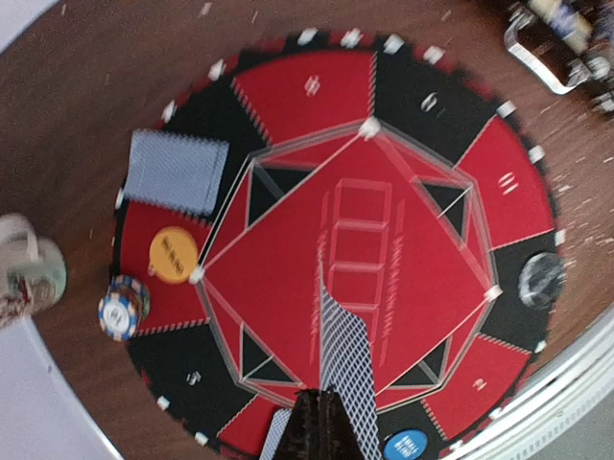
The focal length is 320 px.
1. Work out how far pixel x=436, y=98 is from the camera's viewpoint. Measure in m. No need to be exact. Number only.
0.28
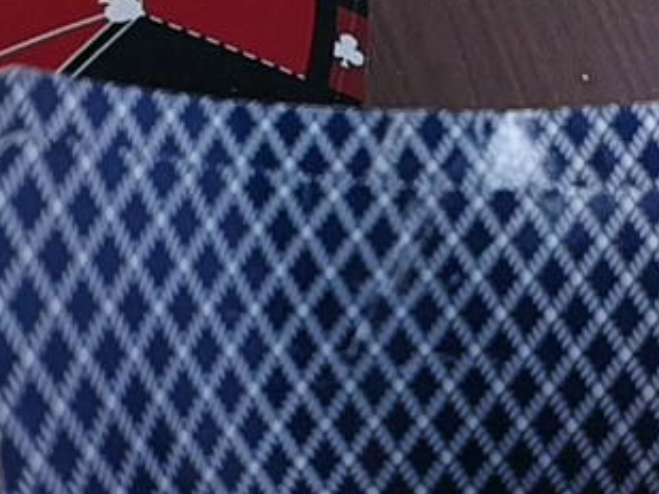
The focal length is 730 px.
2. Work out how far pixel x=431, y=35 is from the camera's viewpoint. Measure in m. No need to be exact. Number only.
0.32
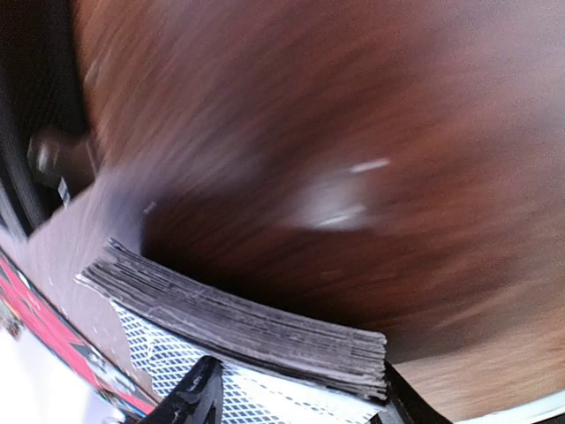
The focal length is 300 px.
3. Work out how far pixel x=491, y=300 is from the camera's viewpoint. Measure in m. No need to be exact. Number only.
0.06
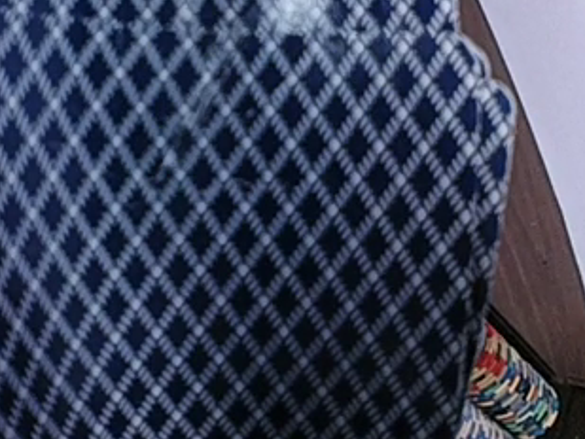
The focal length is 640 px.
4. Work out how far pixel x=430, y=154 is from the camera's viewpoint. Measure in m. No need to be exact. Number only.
0.06
